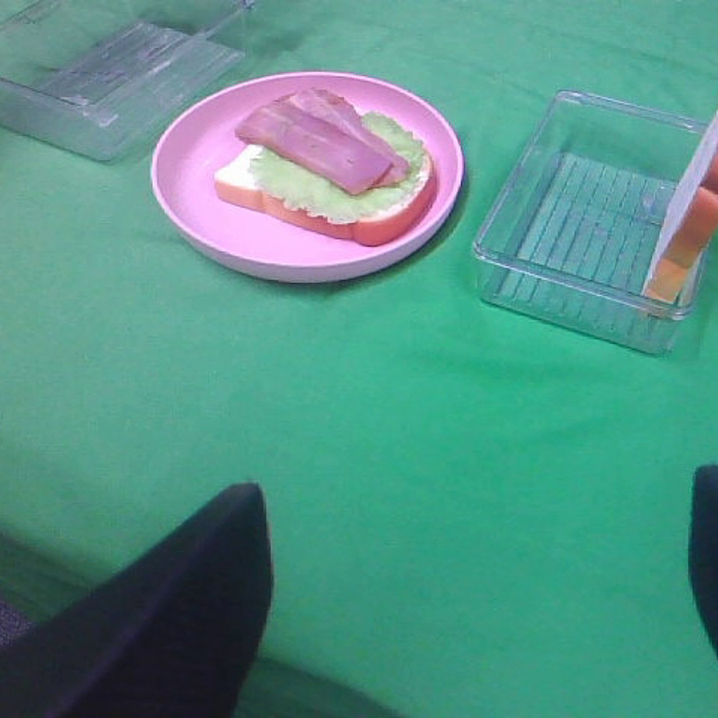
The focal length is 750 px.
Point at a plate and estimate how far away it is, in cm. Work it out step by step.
Pixel: (252, 243)
Edge pixels: (151, 177), (461, 177)
Apparent span = 461 - 151 = 310 px
Actual span ≈ 20.2 cm
Depth = focal length × actual span / apparent span = 750 × 20.2 / 310 = 48.9 cm
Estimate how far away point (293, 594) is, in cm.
34.5
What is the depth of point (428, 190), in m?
0.51
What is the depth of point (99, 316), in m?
0.45
